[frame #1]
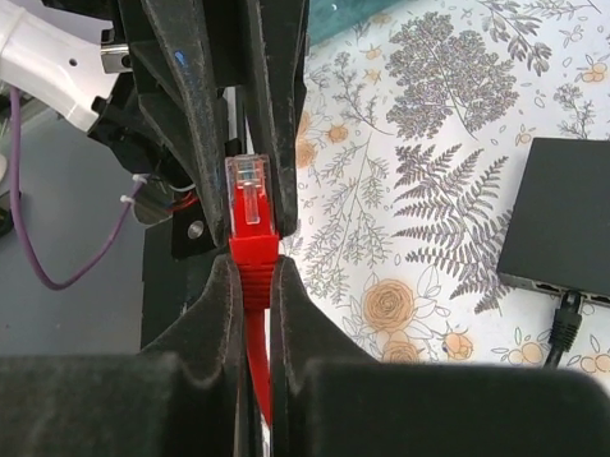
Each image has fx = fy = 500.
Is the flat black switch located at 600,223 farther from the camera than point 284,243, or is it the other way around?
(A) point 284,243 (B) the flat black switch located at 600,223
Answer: (A) point 284,243
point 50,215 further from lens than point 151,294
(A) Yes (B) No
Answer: (A) Yes
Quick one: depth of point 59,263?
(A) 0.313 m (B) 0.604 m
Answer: (B) 0.604 m
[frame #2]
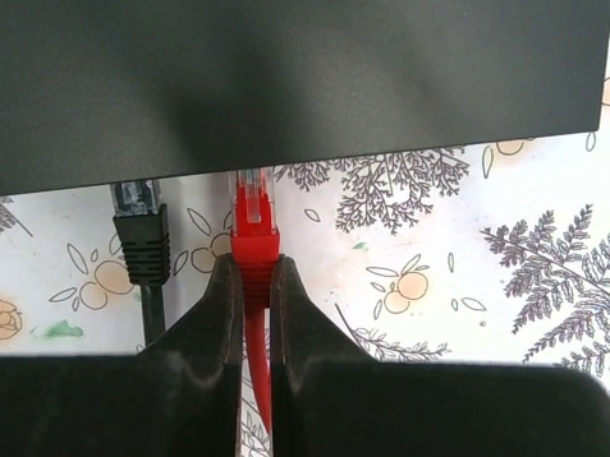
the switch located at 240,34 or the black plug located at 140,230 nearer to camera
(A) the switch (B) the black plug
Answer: (A) the switch
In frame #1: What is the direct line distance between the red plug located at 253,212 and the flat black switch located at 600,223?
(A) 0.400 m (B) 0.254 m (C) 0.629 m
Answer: (B) 0.254 m
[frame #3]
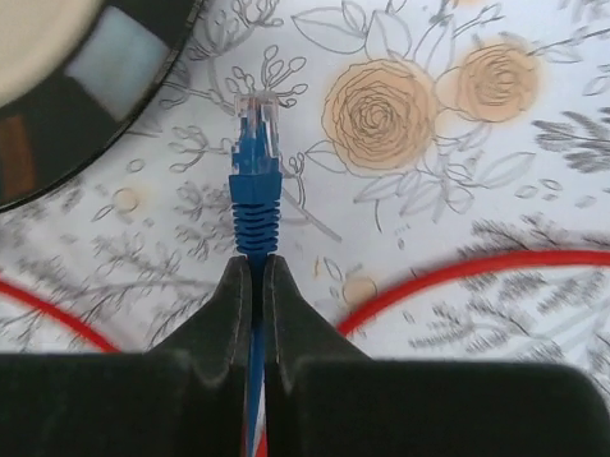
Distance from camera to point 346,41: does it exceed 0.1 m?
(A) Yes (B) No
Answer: (A) Yes
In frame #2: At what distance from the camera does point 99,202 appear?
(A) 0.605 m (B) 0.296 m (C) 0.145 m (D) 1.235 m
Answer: (C) 0.145 m
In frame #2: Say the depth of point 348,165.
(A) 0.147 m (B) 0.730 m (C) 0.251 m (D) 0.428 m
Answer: (A) 0.147 m
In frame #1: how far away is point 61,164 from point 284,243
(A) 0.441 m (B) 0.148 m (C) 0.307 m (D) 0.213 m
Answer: (A) 0.441 m
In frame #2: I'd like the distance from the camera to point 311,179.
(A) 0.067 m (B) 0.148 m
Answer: (B) 0.148 m
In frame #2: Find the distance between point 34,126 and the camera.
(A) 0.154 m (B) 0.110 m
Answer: (B) 0.110 m
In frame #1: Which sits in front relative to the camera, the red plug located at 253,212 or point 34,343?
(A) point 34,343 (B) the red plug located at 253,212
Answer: (B) the red plug located at 253,212
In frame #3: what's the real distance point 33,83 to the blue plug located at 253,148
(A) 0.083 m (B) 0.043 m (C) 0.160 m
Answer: (A) 0.083 m
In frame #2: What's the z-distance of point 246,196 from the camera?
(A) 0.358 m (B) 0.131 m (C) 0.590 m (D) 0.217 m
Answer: (B) 0.131 m
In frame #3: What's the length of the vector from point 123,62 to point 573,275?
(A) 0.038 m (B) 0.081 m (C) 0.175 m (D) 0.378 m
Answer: (C) 0.175 m
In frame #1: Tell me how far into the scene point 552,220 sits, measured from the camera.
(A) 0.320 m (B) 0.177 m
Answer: (A) 0.320 m
